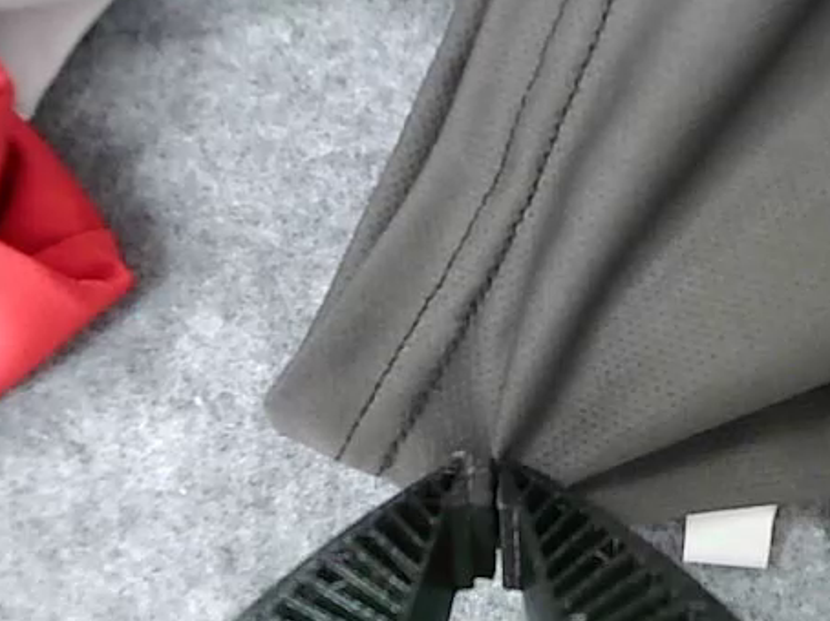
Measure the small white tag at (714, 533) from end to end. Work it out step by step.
True span ≈ 1.5 cm
Endpoints: (683, 531), (771, 537)
Span in the image = √((771 − 683)² + (537 − 531)²) = 88 px
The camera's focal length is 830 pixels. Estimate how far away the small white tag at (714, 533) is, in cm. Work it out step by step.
Distance = focal length × true span / span in the image = 830 × 1.5 / 88 = 14.1 cm
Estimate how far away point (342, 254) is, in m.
0.14
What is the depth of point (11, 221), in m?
0.13
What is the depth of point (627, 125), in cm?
12.8
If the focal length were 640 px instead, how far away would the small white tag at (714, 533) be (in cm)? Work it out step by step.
Distance = focal length × true span / span in the image = 640 × 1.5 / 88 = 10.9 cm
